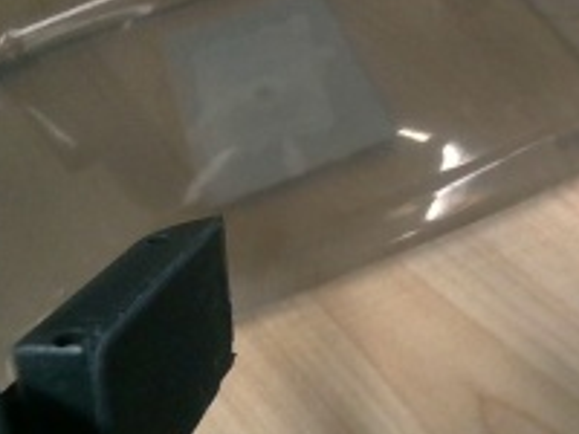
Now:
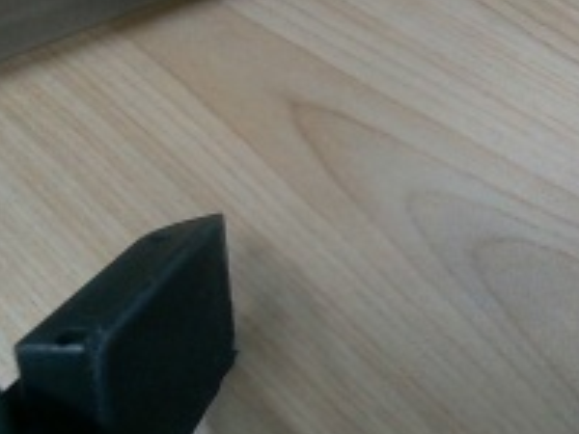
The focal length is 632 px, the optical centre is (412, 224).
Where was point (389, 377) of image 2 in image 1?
out of view
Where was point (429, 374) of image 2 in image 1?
out of view
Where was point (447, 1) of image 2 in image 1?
out of view
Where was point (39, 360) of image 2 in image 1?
on the gripper
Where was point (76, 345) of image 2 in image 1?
on the gripper
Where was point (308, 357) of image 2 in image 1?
out of view
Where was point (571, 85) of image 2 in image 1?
out of view
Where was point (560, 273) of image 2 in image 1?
out of view
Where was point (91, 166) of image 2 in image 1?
out of view
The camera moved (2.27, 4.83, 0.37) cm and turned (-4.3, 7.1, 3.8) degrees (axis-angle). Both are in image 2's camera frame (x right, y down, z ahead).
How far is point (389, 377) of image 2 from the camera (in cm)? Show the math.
Match in image 1: out of view, so can't triangulate
Depth by eye ≈ 9.9 cm
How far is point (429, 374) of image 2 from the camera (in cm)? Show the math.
Match in image 1: out of view, so can't triangulate
Depth by eye ≈ 9.9 cm
